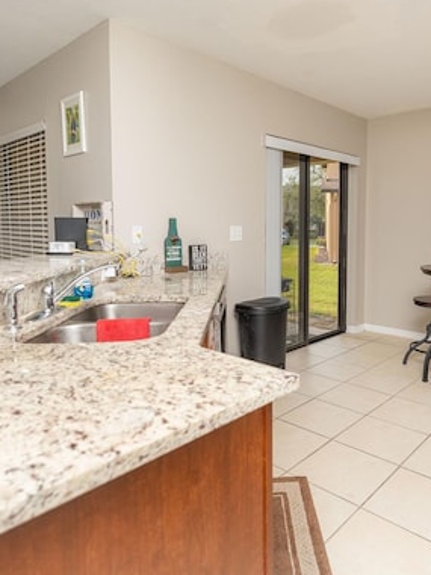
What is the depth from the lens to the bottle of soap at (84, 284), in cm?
191.5
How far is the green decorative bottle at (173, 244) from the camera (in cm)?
288.4
